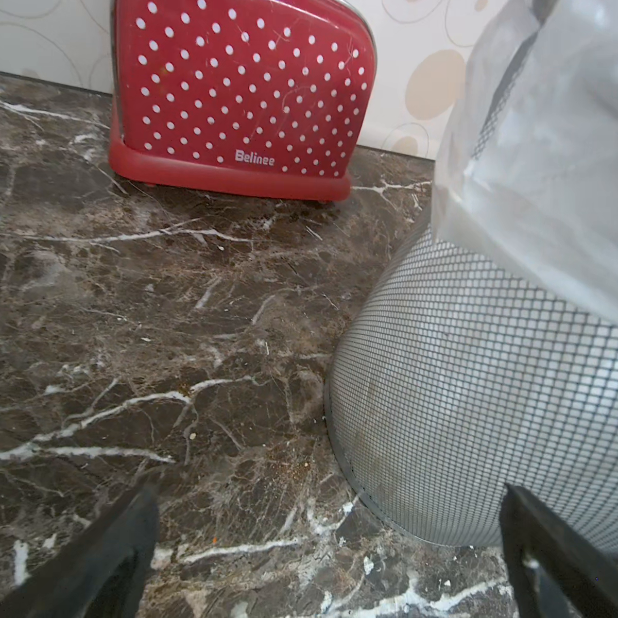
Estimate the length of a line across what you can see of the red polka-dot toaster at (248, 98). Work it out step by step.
Actual size ≈ 24.7 cm
Edge pixels: (114, 95), (368, 101)
Size in the image = sqrt((368 - 114)^2 + (101 - 95)^2) = 254 px
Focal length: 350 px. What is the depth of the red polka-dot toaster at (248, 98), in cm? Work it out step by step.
Depth = focal length * actual size / size in the image = 350 * 24.7 / 254 = 34.0 cm
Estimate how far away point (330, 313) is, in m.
0.377
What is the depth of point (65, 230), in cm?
31.7
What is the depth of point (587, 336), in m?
0.126
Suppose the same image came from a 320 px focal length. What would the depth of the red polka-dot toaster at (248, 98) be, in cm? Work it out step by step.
Depth = focal length * actual size / size in the image = 320 * 24.7 / 254 = 31.1 cm
